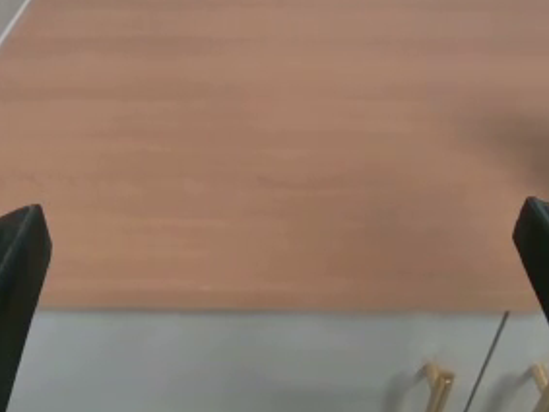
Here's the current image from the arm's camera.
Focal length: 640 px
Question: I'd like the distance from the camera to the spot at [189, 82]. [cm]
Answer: 59.2 cm

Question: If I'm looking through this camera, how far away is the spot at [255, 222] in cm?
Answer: 44.1 cm

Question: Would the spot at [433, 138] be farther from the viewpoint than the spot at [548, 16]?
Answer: no

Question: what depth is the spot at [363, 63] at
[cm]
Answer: 63.7 cm

